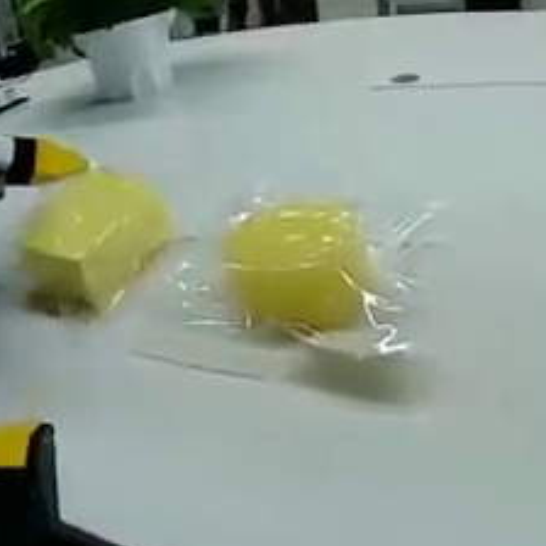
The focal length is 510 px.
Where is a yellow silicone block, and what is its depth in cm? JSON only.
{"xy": [298, 259], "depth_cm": 25.3}
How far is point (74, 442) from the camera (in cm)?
20.4
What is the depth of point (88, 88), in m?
0.940
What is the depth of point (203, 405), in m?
0.224
